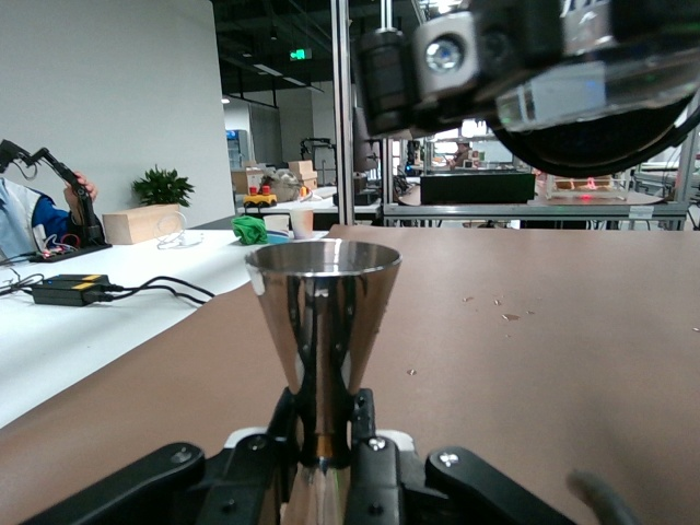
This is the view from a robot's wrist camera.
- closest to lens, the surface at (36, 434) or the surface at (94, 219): The surface at (36, 434).
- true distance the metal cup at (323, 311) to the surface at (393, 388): 32.3 centimeters.
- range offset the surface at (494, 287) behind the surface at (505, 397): 32.1 centimeters.
